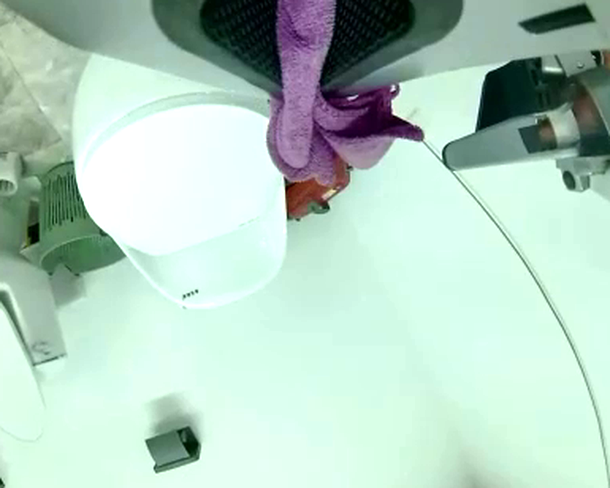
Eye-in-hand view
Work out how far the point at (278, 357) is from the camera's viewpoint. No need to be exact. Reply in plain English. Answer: Roughly 0.95 m from the viewpoint.
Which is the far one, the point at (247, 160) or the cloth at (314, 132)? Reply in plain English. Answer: Probably the point at (247, 160).
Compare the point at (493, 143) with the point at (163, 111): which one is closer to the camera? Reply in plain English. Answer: the point at (493, 143)
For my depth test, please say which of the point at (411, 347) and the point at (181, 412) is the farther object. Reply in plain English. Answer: My answer is the point at (411, 347).
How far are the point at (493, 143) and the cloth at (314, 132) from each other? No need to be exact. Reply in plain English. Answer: About 0.14 m apart.
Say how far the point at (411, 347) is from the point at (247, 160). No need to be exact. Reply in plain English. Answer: About 1.18 m apart.
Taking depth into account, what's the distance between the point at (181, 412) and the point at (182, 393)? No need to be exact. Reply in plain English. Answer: Just about 0.08 m.
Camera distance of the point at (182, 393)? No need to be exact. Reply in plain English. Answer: Looks like 0.80 m.
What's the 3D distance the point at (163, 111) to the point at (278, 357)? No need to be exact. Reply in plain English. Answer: 0.95 m
